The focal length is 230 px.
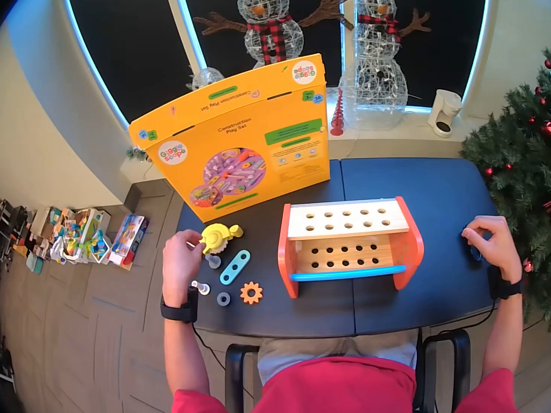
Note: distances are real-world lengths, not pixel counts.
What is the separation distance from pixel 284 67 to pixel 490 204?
28.18 inches

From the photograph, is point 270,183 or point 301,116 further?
point 270,183

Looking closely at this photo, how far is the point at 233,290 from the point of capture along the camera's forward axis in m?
0.519

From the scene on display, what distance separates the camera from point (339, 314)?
44.7 centimetres

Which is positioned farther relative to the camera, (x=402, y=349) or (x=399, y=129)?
(x=399, y=129)

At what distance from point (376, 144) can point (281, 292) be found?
3.494ft

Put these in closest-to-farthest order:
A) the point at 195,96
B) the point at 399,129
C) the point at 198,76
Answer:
the point at 195,96, the point at 198,76, the point at 399,129

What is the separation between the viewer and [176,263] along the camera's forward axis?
362 millimetres

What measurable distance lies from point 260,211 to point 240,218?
58mm

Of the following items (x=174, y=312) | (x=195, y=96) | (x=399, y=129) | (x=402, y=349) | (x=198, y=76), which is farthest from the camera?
(x=399, y=129)

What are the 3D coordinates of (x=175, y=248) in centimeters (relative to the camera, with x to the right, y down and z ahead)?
(-18.0, 7.4, 38.1)

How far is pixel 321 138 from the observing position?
20.12 inches

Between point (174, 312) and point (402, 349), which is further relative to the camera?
point (402, 349)

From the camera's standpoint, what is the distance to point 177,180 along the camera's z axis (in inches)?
19.75

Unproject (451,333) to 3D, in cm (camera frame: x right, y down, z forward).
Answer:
(41.8, 31.7, 37.8)

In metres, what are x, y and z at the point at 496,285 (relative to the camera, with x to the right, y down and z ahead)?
(0.412, 0.153, 0.266)

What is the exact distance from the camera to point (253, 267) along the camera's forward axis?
0.547 metres

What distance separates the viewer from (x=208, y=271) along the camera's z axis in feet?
1.826

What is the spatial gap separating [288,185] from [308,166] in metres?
0.075

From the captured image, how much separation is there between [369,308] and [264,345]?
282 millimetres

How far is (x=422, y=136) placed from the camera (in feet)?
3.688

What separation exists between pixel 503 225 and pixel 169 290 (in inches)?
22.72

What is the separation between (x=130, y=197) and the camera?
1.580 metres
